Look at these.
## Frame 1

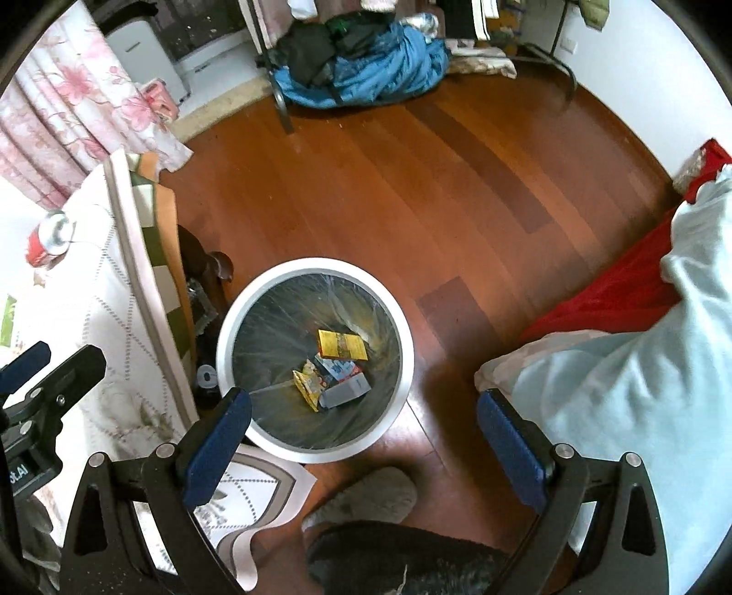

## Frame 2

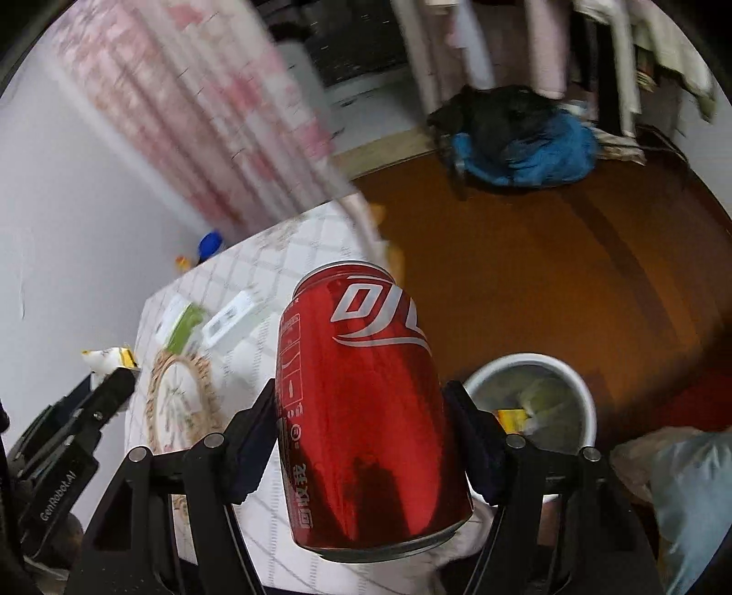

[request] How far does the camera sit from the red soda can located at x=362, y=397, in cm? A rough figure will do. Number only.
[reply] 8
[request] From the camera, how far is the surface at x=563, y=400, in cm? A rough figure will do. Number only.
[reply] 38
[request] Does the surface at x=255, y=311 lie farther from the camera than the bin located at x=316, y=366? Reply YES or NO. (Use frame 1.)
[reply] NO
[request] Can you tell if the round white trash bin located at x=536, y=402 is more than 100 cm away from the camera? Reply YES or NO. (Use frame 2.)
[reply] NO
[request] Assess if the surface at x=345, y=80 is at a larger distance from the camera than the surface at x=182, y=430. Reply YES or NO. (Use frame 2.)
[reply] YES
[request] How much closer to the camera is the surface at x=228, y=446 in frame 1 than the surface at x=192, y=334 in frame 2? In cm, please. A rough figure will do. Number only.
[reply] 31
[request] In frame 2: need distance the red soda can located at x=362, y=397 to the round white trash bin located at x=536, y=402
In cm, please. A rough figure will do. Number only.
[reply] 56
